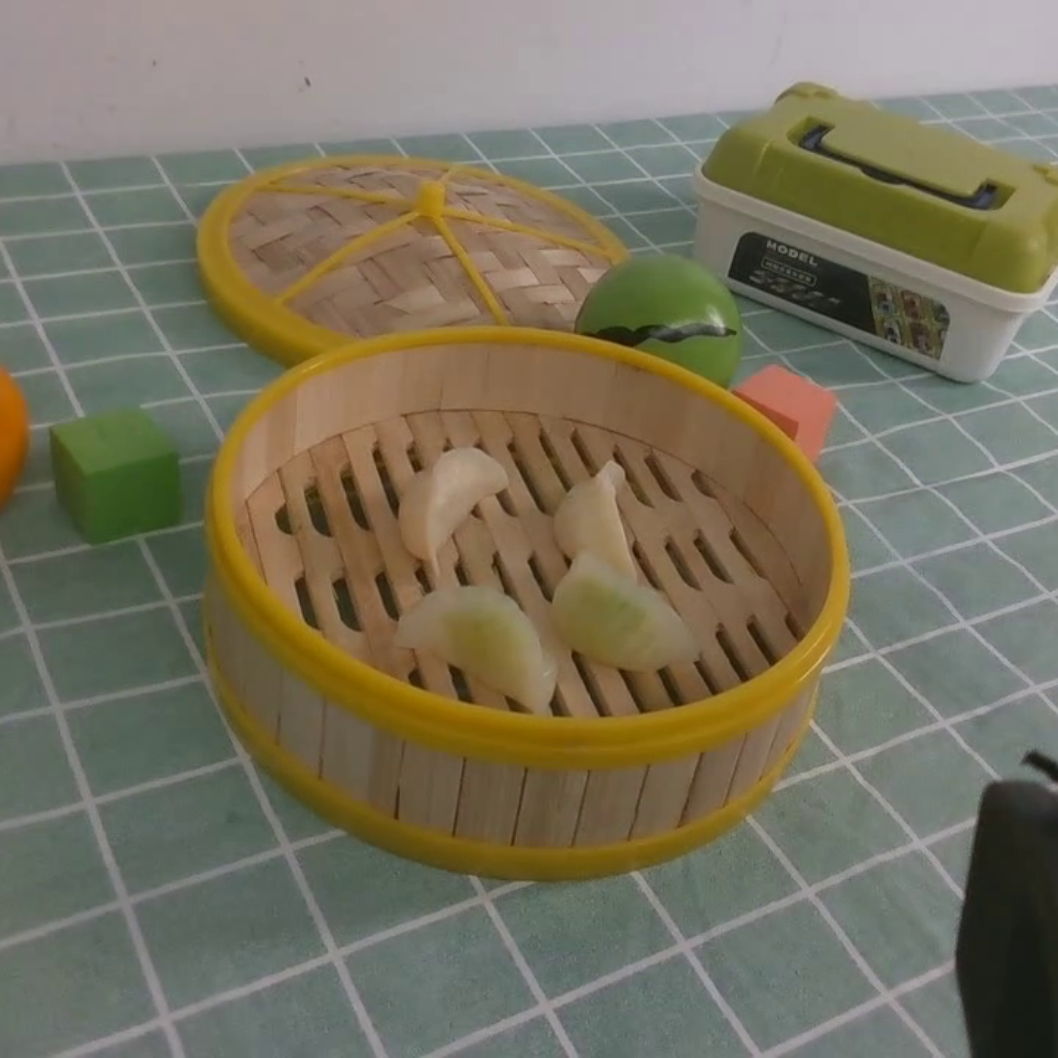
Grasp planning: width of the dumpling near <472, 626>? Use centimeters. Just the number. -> 3.0
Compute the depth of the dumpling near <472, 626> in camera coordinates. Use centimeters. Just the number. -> 42.8
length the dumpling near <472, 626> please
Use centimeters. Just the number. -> 5.1
